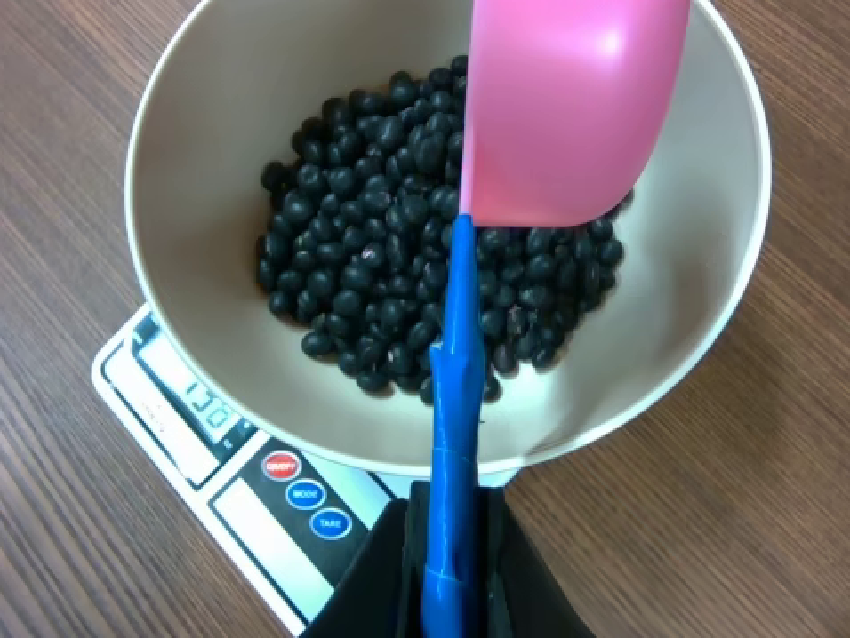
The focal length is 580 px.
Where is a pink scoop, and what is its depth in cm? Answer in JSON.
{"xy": [575, 57], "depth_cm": 10.5}
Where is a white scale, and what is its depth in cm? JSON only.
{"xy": [287, 505], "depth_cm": 21.3}
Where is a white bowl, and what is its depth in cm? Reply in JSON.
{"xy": [267, 54], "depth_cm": 18.5}
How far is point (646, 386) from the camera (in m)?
0.138
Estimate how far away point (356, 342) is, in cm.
19.8
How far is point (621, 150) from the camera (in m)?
0.112
